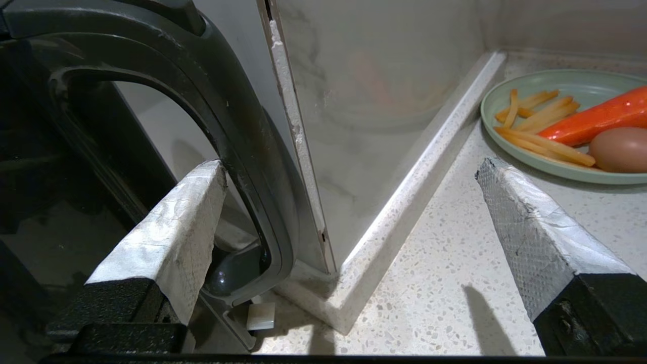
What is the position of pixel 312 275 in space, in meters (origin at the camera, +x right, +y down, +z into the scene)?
(-0.008, 0.060, 0.224)

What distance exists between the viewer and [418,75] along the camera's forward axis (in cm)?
23.5

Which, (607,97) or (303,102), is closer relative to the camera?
(303,102)

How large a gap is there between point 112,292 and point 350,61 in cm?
13.3

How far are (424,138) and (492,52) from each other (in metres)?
0.217

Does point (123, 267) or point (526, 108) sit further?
point (526, 108)

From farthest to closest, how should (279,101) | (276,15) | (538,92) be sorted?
(538,92) → (279,101) → (276,15)

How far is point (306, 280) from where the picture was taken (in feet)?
0.737

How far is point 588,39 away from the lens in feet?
1.241

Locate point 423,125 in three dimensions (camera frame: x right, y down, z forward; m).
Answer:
(0.084, -0.053, 0.280)

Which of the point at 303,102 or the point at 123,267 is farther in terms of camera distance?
the point at 303,102

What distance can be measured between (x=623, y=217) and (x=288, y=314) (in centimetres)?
28.9

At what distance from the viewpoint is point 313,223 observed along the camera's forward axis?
0.610ft

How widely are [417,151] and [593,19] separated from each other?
0.282m

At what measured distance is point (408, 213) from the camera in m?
0.272

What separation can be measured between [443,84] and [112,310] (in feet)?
0.971

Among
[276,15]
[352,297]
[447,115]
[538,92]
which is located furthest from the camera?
[538,92]

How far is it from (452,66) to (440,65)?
40 millimetres

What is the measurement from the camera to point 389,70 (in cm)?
19.5

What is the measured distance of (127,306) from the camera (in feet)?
0.226

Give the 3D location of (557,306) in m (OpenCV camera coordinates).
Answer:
(0.058, 0.029, 0.081)

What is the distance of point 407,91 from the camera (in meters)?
0.228

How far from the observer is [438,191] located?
1.057ft
